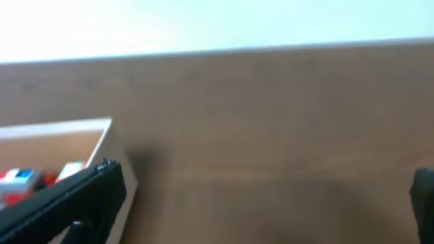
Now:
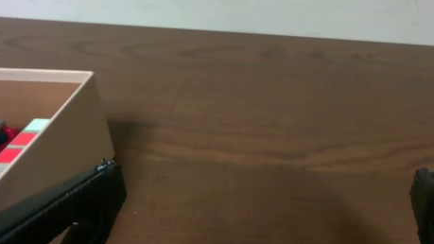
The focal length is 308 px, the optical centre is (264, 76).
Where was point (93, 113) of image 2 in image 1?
[116, 153]
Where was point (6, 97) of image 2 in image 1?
[38, 149]
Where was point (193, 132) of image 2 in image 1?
[206, 155]
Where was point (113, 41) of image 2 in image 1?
[119, 74]
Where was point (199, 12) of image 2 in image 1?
[196, 36]
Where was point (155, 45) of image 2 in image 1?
[159, 74]
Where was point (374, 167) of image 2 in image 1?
[374, 167]
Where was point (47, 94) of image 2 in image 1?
[74, 142]
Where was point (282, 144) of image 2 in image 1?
[288, 155]
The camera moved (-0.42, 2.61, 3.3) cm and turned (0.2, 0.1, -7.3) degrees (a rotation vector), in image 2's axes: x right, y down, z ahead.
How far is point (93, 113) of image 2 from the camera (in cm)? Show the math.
Match in image 1: (116, 153)
Lens distortion: small
Corrected for the turn = (116, 153) rotated by (-0.2, -0.1, 7.3) degrees = (107, 135)
Shift in y = 135 - 113 = 22 px
Pixels from centre = 135 - 76 = 59 px
Depth = (focal length × move down - pixels from centre × move ahead) / shift = (308 × 2.61 - 59 × 3.3) / 22 = (803.88 - 194.7) / 22 = 609.18 / 22 = 27.7 cm
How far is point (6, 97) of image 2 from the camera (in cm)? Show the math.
Match in image 1: (38, 149)
Lens distortion: too large to triangulate
Depth by eye ≈ 27.0 cm
